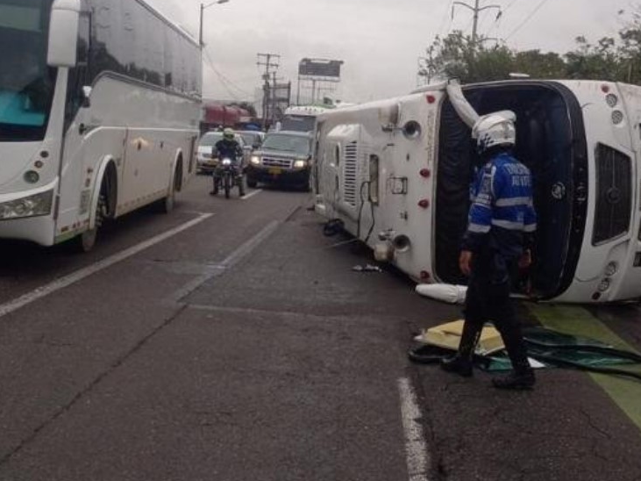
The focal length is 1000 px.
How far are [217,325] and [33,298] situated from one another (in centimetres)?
186

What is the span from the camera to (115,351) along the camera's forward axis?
750cm

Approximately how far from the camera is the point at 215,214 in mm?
19156

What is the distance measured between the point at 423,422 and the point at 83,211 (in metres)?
6.32

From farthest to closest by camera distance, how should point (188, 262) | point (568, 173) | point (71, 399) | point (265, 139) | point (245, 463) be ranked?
point (265, 139) > point (188, 262) > point (568, 173) > point (71, 399) > point (245, 463)

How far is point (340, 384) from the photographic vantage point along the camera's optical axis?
22.5 feet

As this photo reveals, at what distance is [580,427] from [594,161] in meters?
3.91

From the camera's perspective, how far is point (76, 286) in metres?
10.1

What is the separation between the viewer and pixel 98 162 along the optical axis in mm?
11801

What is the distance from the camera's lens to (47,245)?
10.2 metres

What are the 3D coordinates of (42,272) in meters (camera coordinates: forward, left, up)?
(10.78, 2.93, -0.33)

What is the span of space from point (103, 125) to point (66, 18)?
8.21 feet

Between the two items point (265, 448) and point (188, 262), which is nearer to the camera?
point (265, 448)

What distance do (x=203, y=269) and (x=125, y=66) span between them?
305cm

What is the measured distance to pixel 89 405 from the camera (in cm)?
613

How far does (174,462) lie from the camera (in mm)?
5232

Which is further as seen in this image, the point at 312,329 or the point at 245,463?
the point at 312,329

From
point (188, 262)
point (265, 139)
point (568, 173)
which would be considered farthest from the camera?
point (265, 139)

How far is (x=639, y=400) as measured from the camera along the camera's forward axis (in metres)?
6.82

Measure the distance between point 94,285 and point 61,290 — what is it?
437 millimetres

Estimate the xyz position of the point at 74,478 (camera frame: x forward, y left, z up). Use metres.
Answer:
(4.95, 1.18, -1.14)

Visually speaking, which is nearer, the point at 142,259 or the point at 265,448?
the point at 265,448

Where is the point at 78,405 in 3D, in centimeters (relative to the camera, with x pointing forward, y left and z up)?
(612, 144, -98)
